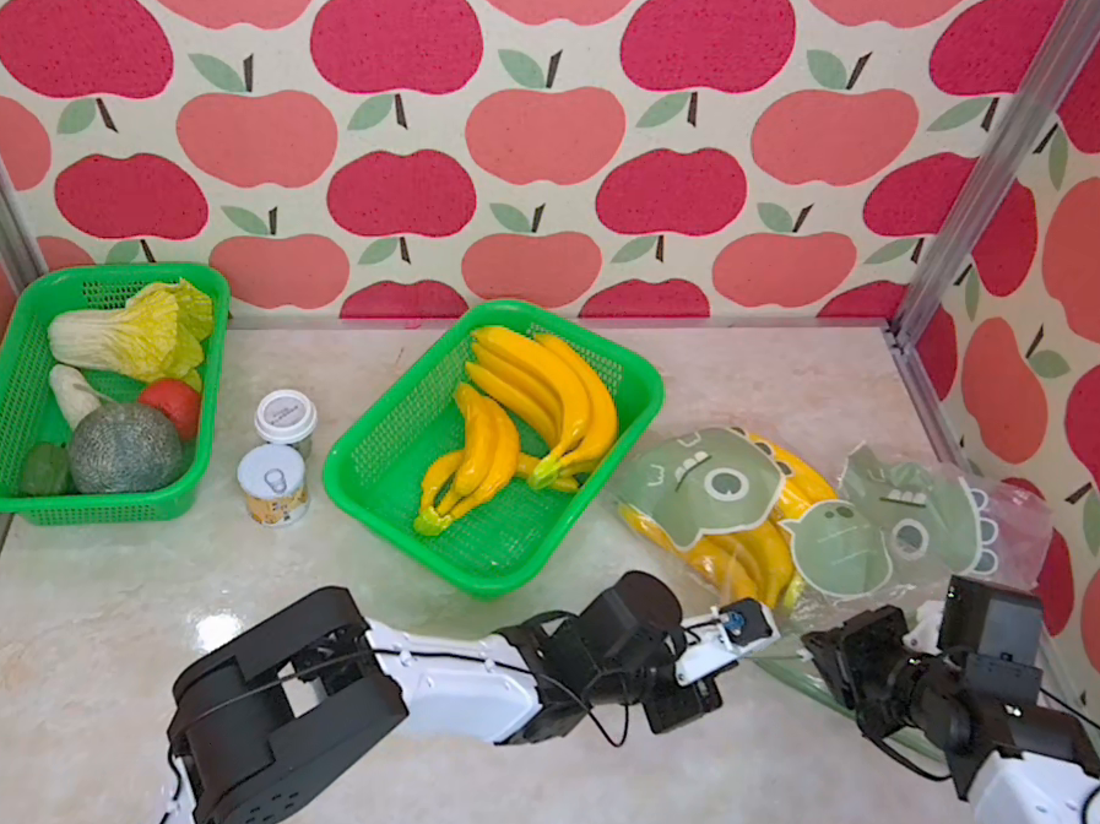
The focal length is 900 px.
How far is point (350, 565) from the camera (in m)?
1.005
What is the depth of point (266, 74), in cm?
99.6
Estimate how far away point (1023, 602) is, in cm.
64.1
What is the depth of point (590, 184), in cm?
111.8
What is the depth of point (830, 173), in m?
1.103
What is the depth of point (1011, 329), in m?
1.056
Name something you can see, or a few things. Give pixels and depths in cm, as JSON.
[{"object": "yellow banana bunch", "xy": [554, 388], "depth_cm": 104.3}, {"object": "pull-tab tin can", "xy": [272, 477], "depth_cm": 100.8}, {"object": "white mushroom toy", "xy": [74, 397], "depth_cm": 110.1}, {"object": "red tomato toy", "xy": [174, 397], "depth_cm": 105.7}, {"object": "green pepper toy", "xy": [48, 464], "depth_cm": 101.5}, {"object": "green basket with vegetables", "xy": [98, 394], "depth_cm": 111.5}]
